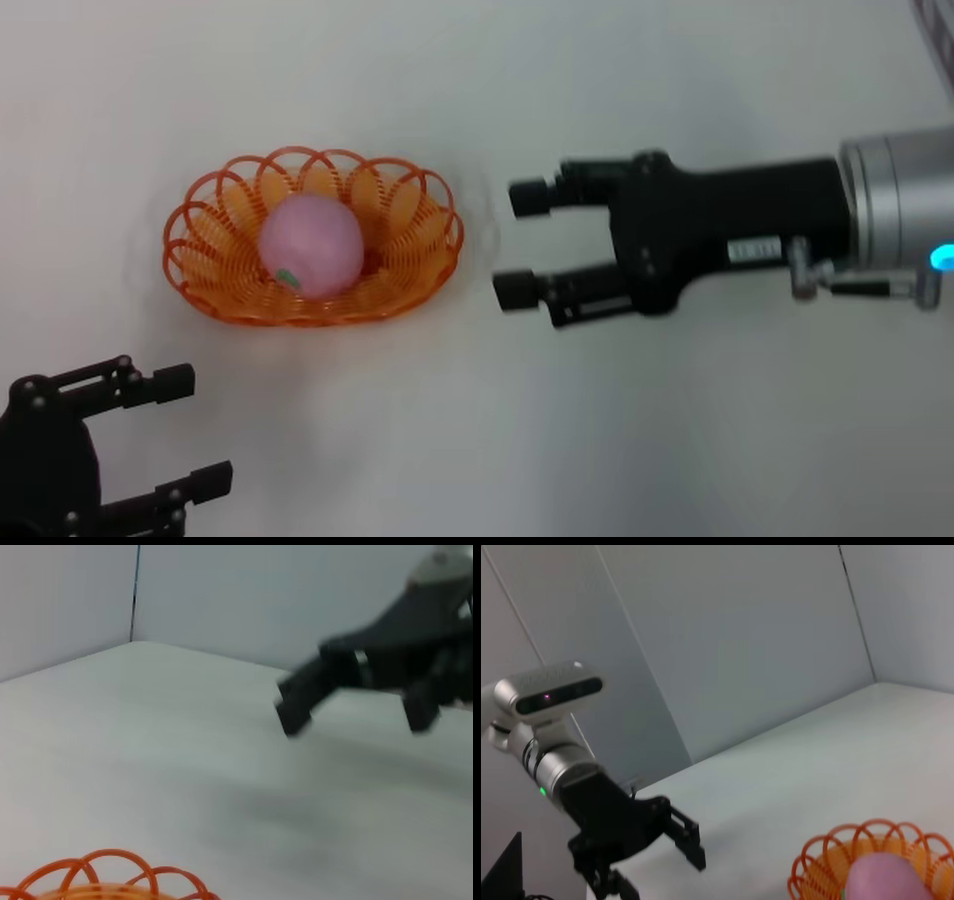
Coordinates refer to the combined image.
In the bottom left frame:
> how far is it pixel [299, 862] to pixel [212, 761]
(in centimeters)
16.9cm
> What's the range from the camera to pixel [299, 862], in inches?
19.0in
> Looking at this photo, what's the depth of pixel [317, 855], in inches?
19.4in
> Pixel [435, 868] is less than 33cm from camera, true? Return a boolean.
false
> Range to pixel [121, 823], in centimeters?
50.4cm
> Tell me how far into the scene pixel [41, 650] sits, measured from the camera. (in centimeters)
81.0cm
